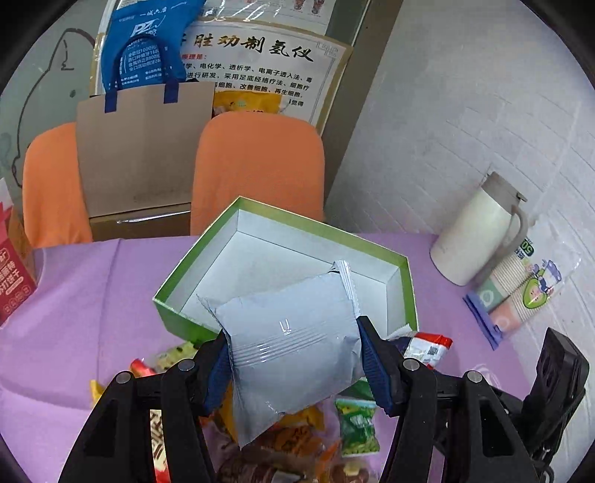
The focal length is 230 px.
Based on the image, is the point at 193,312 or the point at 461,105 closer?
the point at 193,312

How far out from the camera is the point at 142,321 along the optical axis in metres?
0.225

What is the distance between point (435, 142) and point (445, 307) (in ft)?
1.575

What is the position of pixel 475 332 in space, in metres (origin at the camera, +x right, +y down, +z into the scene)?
(0.359, 0.145, 0.348)

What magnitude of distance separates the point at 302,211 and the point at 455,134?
1.689 feet

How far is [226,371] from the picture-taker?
0.277ft

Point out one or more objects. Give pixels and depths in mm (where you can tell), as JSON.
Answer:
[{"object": "plain grey snack packet", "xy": [293, 349], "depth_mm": 91}, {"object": "brown paper bag", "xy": [141, 148], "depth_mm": 464}, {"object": "open green box", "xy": [178, 286], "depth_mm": 229}, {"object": "red snack carton", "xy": [15, 275]}]

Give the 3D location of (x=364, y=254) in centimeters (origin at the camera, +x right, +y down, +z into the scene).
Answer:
(10.3, -1.0, 34.8)

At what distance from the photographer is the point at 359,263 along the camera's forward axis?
0.361 meters

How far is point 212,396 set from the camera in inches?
2.46

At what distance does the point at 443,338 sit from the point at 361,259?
0.705 ft

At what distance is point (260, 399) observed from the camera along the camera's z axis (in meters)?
0.089

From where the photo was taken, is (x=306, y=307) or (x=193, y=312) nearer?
(x=306, y=307)

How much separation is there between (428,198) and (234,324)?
67.9 centimetres

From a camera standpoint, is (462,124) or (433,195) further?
(433,195)

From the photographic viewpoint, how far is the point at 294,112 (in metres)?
0.778

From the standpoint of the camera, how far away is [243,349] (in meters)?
0.091

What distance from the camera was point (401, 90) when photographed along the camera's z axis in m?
0.585
